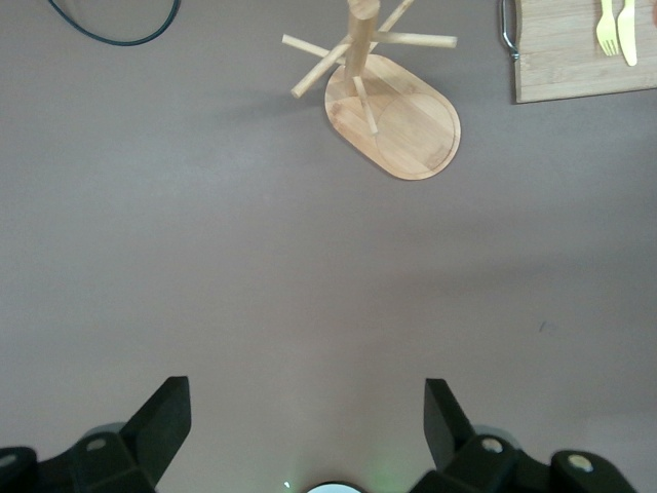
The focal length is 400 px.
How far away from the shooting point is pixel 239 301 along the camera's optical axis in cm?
65.2

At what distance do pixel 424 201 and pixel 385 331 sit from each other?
21.9 centimetres

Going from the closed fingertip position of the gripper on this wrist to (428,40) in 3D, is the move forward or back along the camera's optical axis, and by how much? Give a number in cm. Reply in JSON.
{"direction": "forward", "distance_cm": 19.1}

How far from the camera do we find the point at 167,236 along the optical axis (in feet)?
2.085

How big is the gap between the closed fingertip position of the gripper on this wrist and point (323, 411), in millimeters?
559

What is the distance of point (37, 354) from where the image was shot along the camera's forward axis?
669 millimetres

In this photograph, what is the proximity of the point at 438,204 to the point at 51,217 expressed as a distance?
2.021 feet

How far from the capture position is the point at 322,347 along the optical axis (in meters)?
0.663

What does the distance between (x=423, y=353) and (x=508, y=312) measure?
15.4cm

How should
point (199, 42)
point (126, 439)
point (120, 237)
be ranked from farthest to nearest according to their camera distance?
point (120, 237)
point (199, 42)
point (126, 439)

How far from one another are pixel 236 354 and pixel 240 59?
468 millimetres

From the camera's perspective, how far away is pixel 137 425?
0.117 meters

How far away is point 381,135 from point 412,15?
6.98 inches

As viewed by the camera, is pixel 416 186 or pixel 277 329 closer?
pixel 416 186

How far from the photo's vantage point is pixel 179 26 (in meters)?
0.585

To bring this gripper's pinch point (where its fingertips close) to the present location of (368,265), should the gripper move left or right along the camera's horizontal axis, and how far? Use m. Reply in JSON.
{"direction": "right", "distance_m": 0.068}

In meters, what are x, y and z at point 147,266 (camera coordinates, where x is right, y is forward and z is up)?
(-0.299, 0.644, -0.025)

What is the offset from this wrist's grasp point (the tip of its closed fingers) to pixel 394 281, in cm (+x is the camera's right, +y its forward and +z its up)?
(11.2, 47.9, 1.2)

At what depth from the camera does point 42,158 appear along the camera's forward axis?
2.023 ft

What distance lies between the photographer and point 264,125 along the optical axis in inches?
23.89

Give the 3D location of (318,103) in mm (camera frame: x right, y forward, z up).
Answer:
(-20, 601, 223)

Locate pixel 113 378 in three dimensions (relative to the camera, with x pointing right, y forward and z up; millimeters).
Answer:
(-374, 676, -218)

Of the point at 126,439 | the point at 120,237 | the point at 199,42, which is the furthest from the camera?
the point at 120,237

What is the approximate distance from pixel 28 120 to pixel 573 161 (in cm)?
84.3

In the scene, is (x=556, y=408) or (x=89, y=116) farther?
(x=556, y=408)

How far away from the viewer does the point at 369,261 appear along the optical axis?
638 mm
